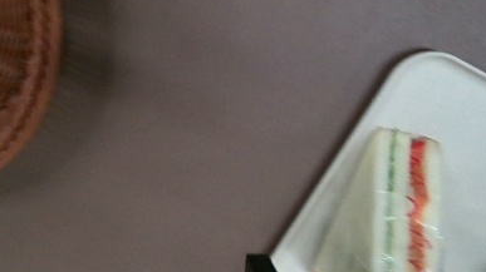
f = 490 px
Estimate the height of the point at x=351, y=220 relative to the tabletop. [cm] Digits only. 2.7
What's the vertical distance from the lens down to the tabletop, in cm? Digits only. 39.4
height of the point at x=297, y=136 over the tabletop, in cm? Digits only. 0.0
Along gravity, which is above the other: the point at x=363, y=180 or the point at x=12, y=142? point at x=12, y=142
